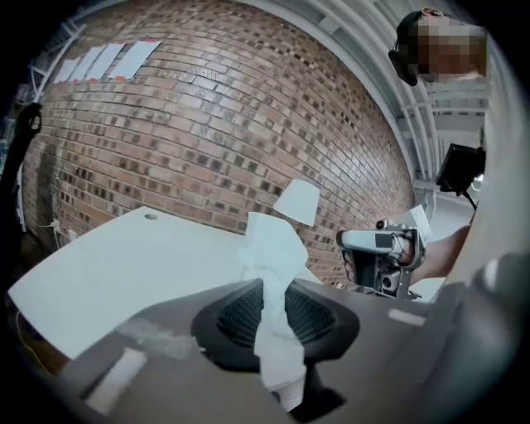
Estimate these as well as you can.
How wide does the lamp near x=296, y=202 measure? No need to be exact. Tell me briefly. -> Around 0.16 m across.
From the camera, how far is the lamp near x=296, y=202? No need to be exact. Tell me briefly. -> Close to 0.49 m.
